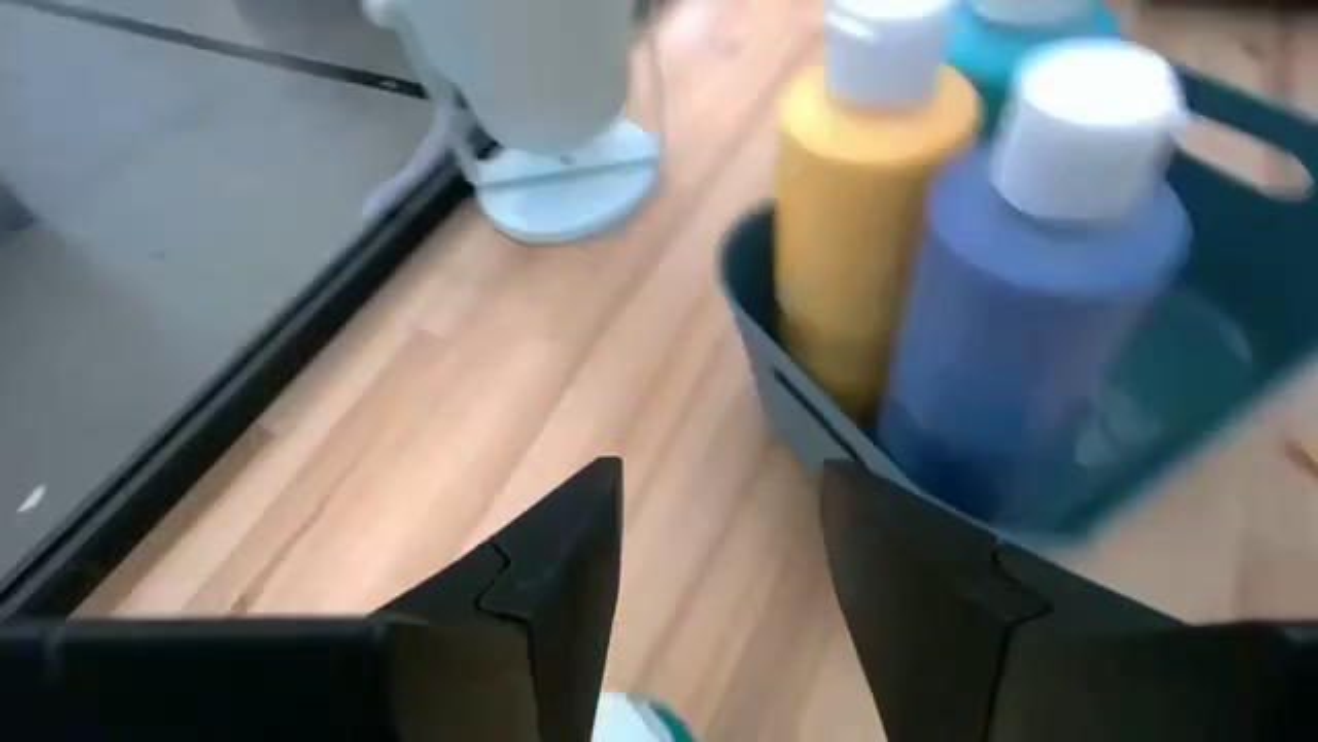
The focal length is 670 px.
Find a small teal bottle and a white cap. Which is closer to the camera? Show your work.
Small teal bottle: pixel (1003, 29), depth ≈ 16.5 cm
White cap: pixel (1096, 110), depth ≈ 11.6 cm
Comparison: 11.6 < 16.5
Closer: white cap
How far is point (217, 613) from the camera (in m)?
0.259
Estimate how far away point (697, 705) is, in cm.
21.8
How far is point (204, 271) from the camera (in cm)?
175.7
